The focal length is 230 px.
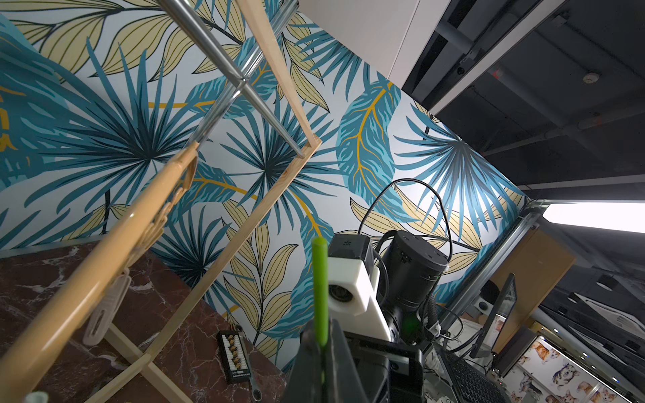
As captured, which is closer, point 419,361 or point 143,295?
point 419,361

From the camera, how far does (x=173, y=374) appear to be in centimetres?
52.8

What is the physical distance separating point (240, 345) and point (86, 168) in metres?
0.616

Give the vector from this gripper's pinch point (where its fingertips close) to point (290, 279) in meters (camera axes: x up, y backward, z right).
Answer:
(-0.212, -0.708, -0.112)

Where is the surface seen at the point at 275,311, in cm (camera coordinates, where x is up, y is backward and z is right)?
(-37.6, -81.5, -16.6)

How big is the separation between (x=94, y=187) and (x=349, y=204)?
2.392ft

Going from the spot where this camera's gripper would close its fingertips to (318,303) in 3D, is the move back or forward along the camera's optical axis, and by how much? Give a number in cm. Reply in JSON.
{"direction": "back", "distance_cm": 2.1}

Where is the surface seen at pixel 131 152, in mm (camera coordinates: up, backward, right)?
(127, -636, -538)

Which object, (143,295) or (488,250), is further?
(488,250)

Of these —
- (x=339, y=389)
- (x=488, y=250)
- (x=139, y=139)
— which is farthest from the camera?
(x=488, y=250)

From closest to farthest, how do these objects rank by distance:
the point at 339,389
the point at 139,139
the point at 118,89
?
the point at 339,389 → the point at 118,89 → the point at 139,139

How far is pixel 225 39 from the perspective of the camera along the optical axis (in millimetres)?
665

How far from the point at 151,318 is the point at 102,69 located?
1.845ft

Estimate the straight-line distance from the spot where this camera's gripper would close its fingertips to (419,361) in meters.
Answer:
0.122

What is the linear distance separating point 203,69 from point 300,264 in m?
0.650

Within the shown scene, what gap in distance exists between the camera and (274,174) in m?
0.798

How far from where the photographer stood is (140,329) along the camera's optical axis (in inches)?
21.89

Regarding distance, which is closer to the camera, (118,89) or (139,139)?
(118,89)

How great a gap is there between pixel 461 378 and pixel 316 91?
0.964m

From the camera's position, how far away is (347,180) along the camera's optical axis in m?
0.773

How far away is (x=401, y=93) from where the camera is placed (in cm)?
74.8

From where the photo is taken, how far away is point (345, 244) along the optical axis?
170 mm

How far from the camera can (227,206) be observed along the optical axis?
0.816m

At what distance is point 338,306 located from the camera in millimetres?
157

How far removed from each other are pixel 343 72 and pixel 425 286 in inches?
28.83

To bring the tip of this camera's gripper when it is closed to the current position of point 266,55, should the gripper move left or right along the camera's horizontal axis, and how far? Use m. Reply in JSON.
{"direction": "left", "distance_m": 0.038}

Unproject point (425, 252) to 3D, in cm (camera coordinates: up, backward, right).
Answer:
(-5.0, -23.3, 10.7)
